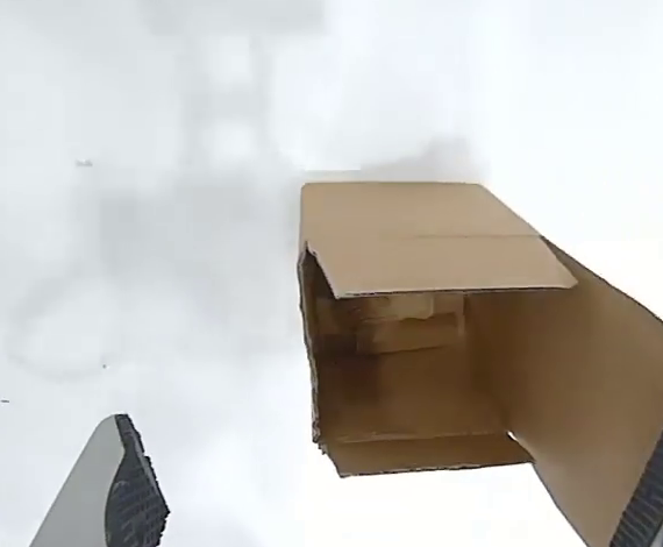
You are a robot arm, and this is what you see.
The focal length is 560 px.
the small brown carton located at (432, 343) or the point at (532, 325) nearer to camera point at (532, 325)
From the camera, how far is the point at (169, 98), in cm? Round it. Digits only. 25
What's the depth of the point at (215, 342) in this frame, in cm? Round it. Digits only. 29
